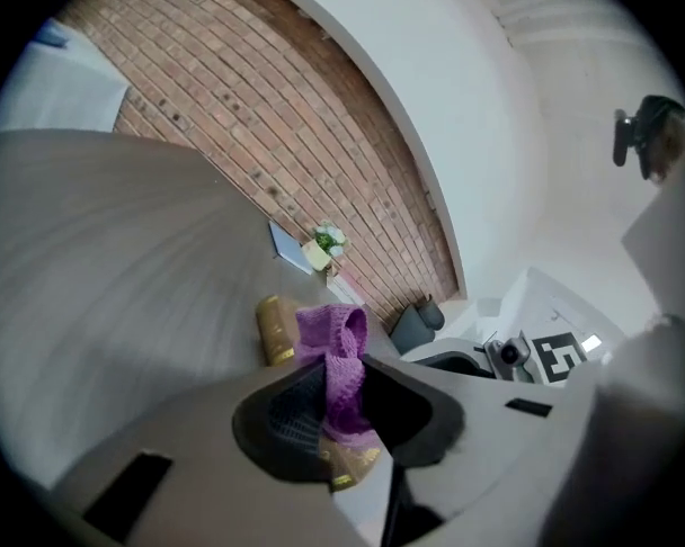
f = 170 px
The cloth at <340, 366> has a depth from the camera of 85 mm.
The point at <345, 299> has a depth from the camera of 644 mm.
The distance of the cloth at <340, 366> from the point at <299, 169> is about 703 mm.
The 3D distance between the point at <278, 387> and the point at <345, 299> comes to 588 mm.
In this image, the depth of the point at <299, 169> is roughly 592 mm.
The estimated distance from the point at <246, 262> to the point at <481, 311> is 1925 mm.
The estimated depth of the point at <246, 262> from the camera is 289 mm.
